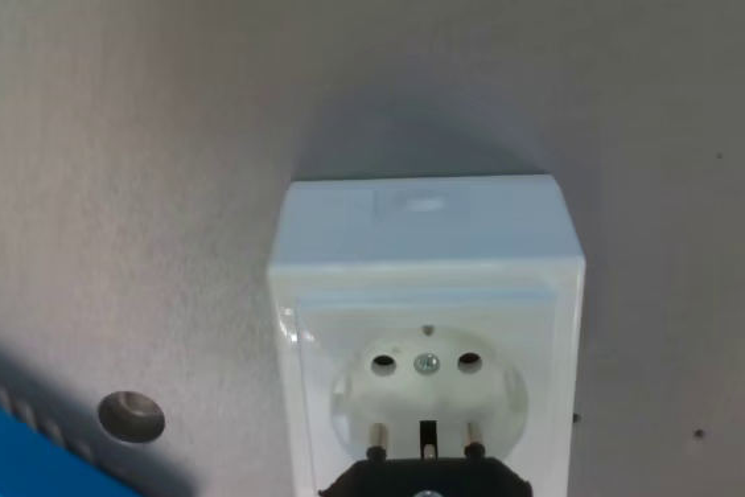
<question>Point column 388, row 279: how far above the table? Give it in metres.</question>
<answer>Around 0.043 m</answer>
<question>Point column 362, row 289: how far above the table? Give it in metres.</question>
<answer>Around 0.044 m</answer>
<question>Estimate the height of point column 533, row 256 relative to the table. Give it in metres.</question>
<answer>Around 0.039 m</answer>
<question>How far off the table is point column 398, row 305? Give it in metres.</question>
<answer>Around 0.045 m</answer>
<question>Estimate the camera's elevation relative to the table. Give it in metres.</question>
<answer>Around 0.189 m</answer>
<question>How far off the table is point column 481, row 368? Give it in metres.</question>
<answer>Around 0.029 m</answer>
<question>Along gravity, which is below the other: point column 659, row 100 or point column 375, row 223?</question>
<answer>Point column 659, row 100</answer>
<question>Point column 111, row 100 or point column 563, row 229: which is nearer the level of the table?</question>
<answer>Point column 111, row 100</answer>
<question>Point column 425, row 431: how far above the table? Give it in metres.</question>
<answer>Around 0.038 m</answer>
